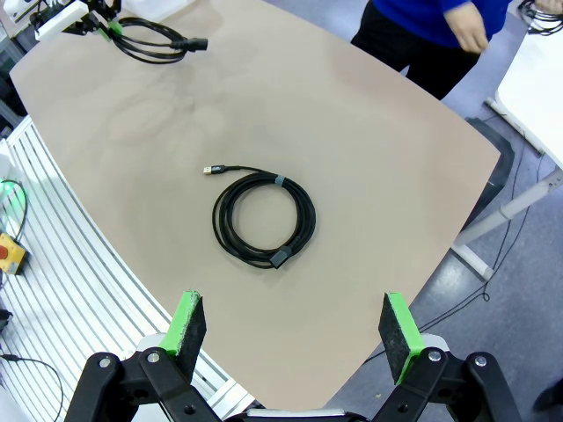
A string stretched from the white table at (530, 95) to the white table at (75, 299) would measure 117 cm.
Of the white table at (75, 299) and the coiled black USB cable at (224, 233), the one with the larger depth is the white table.
